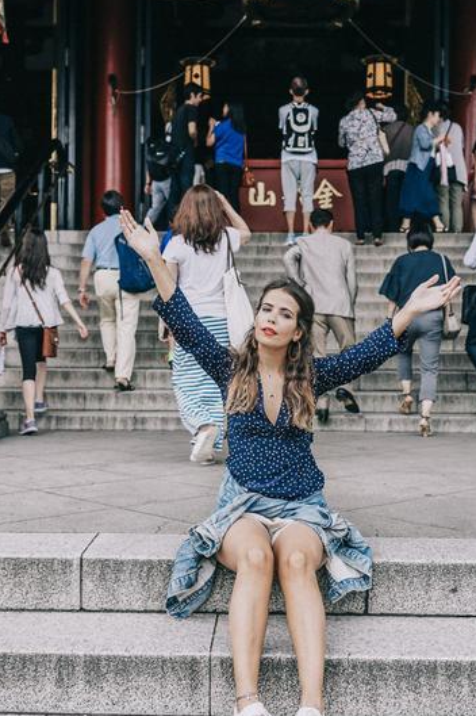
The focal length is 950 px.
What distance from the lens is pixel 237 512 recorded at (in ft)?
10.3

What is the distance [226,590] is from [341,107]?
12970mm

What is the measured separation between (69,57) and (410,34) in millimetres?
5477

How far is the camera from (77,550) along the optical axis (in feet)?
11.1

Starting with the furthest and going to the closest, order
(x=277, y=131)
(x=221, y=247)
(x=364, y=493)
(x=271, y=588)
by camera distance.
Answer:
(x=277, y=131)
(x=221, y=247)
(x=364, y=493)
(x=271, y=588)

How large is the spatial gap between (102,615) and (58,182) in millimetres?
8696

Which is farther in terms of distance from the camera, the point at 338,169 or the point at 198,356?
the point at 338,169

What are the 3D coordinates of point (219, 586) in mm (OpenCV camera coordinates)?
(-62, 786, 3275)

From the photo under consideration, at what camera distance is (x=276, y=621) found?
326 cm

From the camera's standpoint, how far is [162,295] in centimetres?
337

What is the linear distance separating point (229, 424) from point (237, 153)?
7.24 meters

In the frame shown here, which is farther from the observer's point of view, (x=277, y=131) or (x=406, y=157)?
(x=277, y=131)

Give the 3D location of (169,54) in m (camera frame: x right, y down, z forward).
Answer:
(-1.05, -4.64, 14.49)

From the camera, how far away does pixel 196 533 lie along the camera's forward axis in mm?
3154

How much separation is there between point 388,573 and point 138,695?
3.07 ft

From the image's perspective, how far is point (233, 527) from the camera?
3.10 metres

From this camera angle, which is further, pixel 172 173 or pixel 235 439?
pixel 172 173

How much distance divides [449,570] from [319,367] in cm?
84

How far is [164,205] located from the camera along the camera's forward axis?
10148 millimetres

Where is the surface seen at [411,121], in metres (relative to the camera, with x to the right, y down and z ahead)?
(2.42, -3.30, 13.11)

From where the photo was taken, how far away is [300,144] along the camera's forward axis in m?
9.74

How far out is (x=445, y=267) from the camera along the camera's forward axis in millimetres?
6873

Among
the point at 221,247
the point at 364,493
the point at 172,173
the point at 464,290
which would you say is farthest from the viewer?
the point at 172,173
